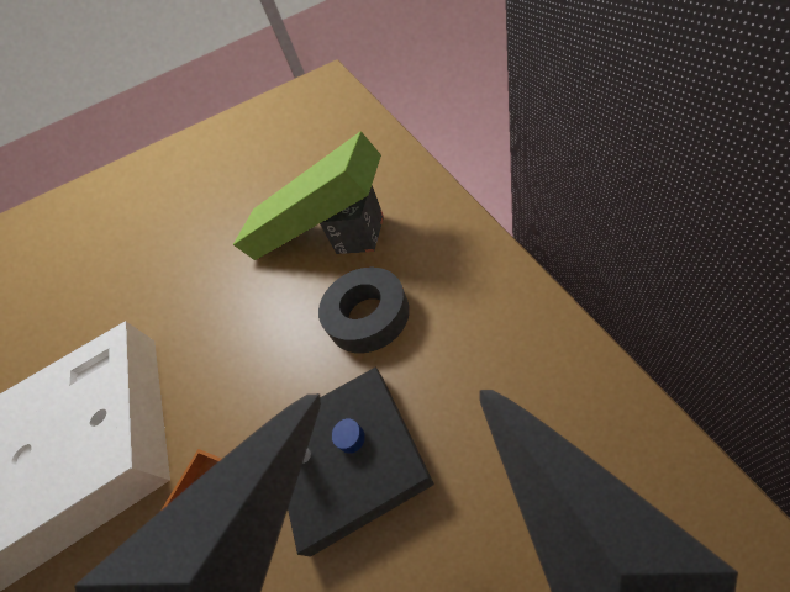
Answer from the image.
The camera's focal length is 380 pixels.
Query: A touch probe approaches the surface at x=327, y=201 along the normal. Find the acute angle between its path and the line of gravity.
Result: ~90 deg.
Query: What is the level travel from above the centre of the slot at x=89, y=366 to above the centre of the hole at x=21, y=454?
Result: ~0.07 metres.
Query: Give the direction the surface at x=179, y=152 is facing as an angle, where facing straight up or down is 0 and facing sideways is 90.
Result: ~0 deg.
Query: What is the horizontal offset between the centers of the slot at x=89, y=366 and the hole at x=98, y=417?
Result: ~0.06 metres.
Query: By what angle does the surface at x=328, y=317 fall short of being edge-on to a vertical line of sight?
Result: ~90 deg.
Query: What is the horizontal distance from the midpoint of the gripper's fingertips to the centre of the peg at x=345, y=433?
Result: ~0.04 metres.
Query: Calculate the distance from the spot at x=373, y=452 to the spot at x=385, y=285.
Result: ~0.12 metres.
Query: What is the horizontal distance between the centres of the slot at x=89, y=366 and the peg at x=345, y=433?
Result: ~0.22 metres.
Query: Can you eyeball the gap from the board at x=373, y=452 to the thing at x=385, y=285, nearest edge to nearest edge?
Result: ~0.02 metres.
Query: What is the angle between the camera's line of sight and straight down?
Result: ~41 deg.
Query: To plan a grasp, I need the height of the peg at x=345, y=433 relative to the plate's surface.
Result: ~0.01 metres.
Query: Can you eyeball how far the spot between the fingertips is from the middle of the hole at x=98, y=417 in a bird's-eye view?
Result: ~0.22 metres.
